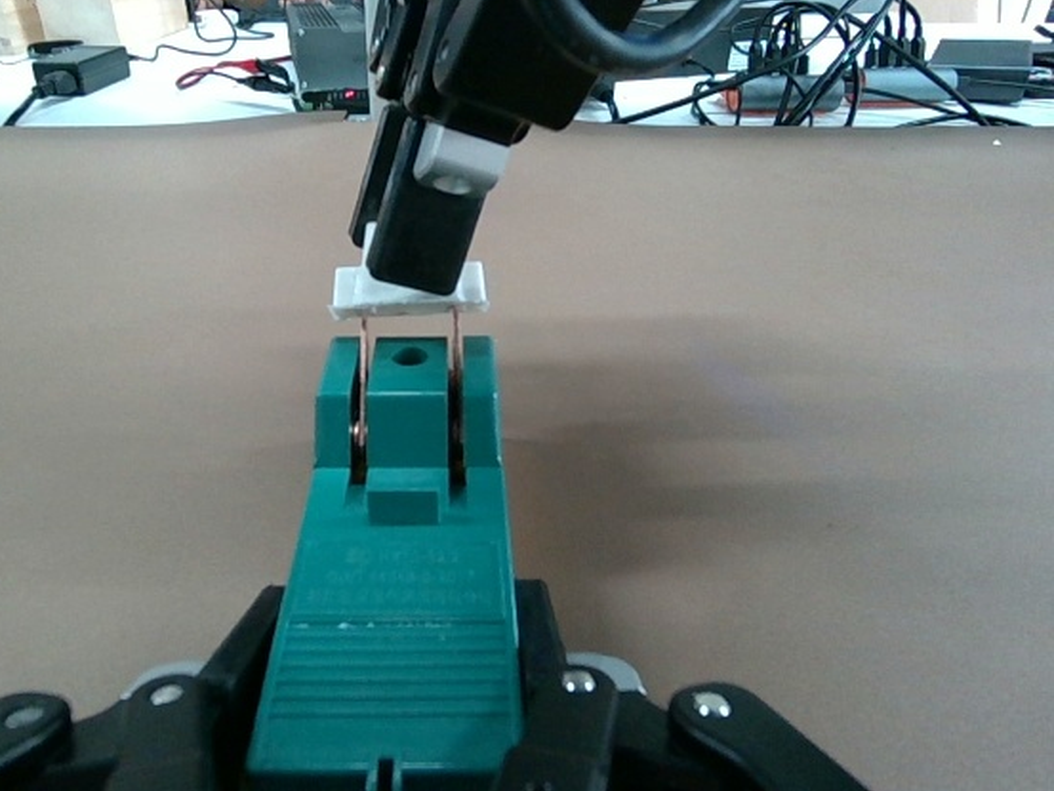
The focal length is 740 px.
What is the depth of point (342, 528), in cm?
15.0
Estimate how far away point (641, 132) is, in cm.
55.2
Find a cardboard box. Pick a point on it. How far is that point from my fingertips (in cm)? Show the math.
Where the fingertips would meet: at (403, 623), depth: about 16.4 cm
Cardboard box: at (115, 2), depth: about 88.3 cm
Ahead = object depth - fingertip depth = 88.3 - 16.4 = 71.9 cm
Right of the fingertips: about -39.3 cm
Down from the fingertips: about -47.3 cm
Straight-line distance = sqrt(ahead^2 + right^2 + down^2) = sqrt(71.9^2 + (-39.3)^2 + (-47.3)^2) = 94.6 cm
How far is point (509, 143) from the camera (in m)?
0.149
